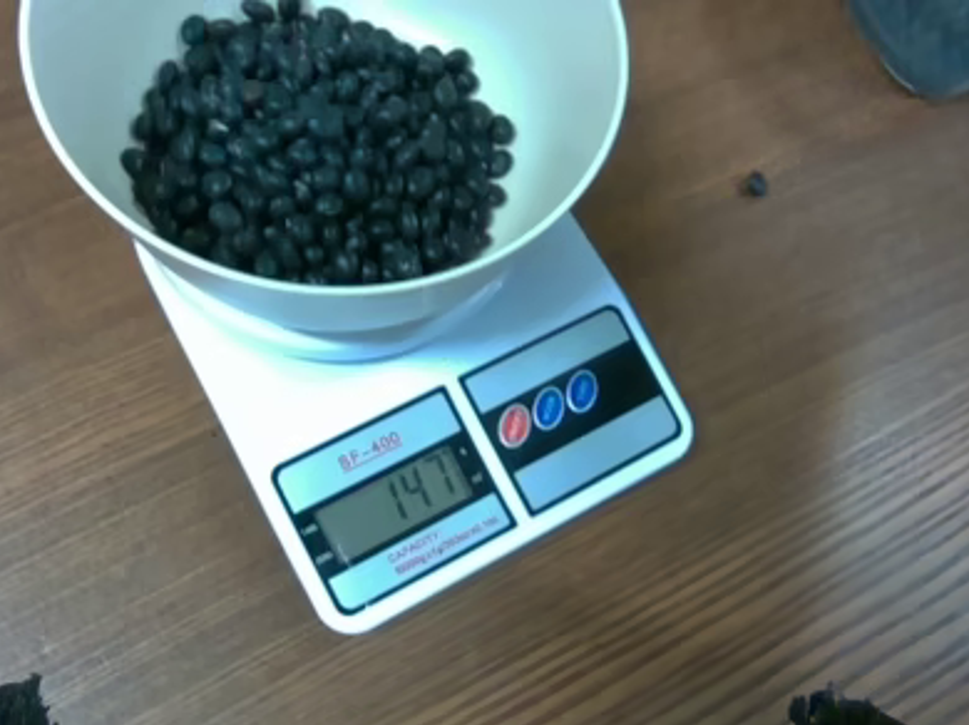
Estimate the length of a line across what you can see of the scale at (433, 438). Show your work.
Actual size ≈ 15.0 cm
Opposite edges: (236, 449), (603, 265)
Apparent size = √((603 - 236)² + (449 - 265)²) = 411 px
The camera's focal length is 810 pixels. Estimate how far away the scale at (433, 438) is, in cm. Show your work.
Distance from the camera = focal length · actual size / apparent size = 810 · 15.0 / 411 = 29.6 cm
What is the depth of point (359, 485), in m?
0.272
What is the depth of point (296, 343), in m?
0.264
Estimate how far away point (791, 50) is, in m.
0.374
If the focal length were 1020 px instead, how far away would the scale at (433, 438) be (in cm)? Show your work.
Distance from the camera = focal length · actual size / apparent size = 1020 · 15.0 / 411 = 37.2 cm
